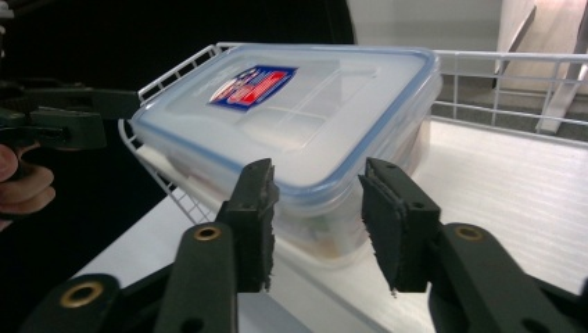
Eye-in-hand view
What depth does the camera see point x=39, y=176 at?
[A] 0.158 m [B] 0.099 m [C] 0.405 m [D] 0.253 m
[D] 0.253 m
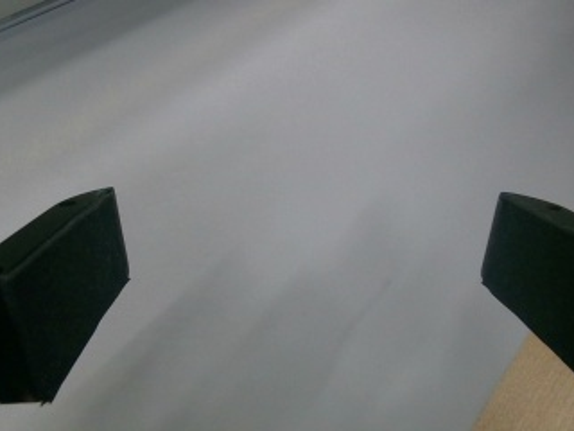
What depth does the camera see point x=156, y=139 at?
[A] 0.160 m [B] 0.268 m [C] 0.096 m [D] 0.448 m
[A] 0.160 m
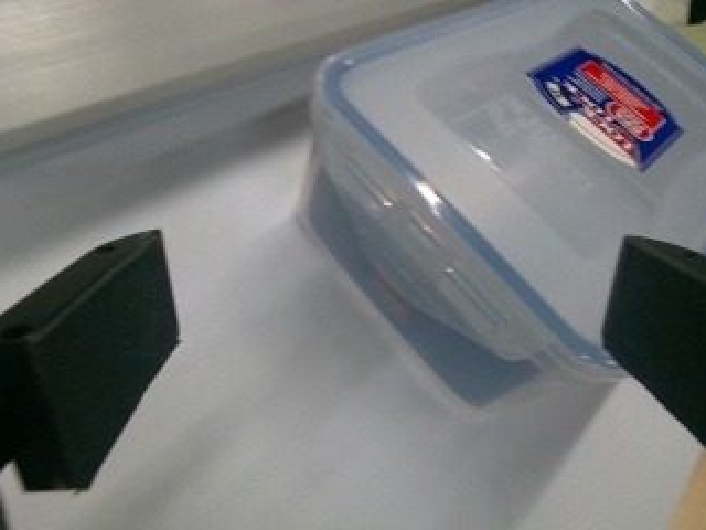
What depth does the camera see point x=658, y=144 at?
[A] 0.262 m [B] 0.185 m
[B] 0.185 m
